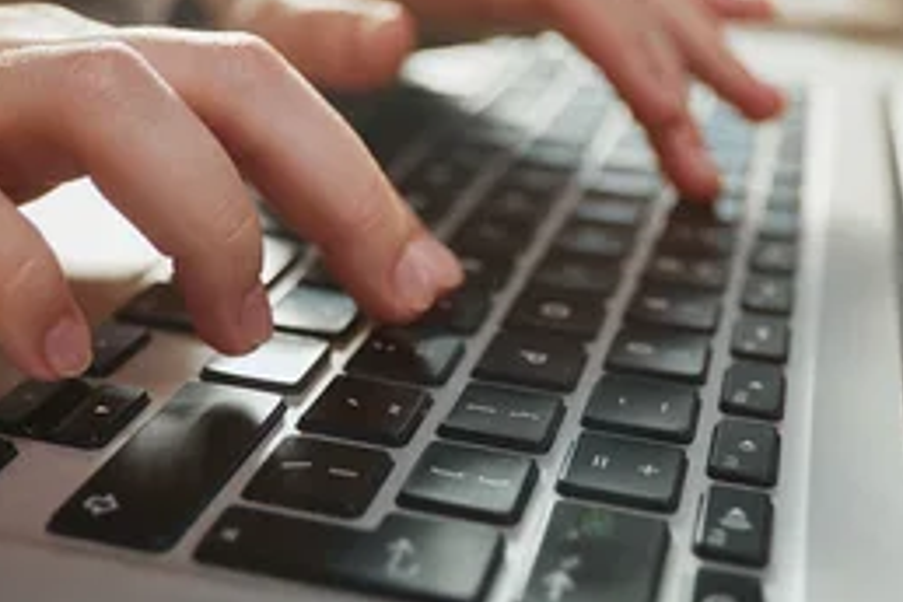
Of the two, the laptop keyboard and the keyboard key at column 362, row 554, the farther is the laptop keyboard.
In camera coordinates, the shift key at column 169, row 470 has a depth of 22 cm.
The overall length of the keyboard key at column 362, row 554 works out to 3 cm.
